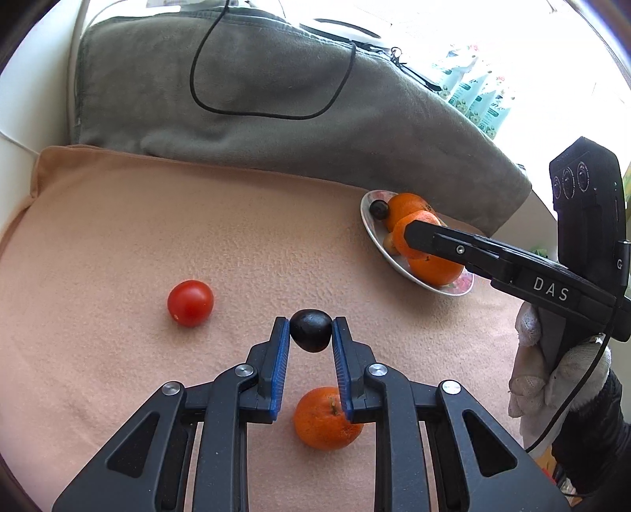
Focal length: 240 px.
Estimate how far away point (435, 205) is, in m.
0.384
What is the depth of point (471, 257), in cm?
10.9
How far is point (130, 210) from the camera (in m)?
0.186
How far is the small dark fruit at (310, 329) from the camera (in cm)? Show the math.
Real span ≈ 2.2 cm
Edge pixels: (310, 308), (310, 352)
Span in the image = 352 - 308 = 44 px
Distance from the camera = focal length × real span / span in the image = 240 × 2.2 / 44 = 12.0 cm
